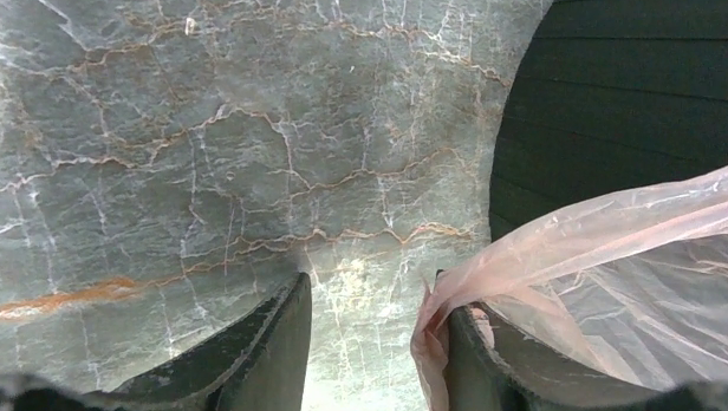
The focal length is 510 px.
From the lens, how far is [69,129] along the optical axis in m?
0.11

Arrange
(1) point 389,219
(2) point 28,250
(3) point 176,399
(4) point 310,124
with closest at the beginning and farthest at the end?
(3) point 176,399 < (2) point 28,250 < (4) point 310,124 < (1) point 389,219

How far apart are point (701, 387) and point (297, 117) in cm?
11.5

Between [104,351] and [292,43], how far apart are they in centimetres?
9.0

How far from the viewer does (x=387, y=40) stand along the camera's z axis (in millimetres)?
142

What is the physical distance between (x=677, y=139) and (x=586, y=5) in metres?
0.06

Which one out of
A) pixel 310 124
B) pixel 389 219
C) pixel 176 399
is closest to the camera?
pixel 176 399

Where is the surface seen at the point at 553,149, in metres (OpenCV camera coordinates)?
(0.058, -0.017, 0.154)

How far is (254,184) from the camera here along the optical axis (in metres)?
0.13

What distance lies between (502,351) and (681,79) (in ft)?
0.28

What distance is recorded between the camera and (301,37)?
12.9 cm

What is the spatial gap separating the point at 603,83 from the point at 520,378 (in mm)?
102

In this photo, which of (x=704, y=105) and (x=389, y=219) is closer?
(x=704, y=105)

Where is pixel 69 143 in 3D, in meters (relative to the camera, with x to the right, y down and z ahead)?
(-0.062, -0.013, 0.109)

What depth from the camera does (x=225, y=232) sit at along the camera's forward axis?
0.13 m

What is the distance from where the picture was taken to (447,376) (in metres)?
0.12

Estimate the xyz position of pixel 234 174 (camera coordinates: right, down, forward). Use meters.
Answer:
(-0.033, -0.008, 0.131)

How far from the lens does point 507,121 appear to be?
0.564ft

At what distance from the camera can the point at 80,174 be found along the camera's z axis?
0.368 feet

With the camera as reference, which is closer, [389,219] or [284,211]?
[284,211]

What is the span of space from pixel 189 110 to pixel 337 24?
0.143ft

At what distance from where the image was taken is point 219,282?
0.450 ft
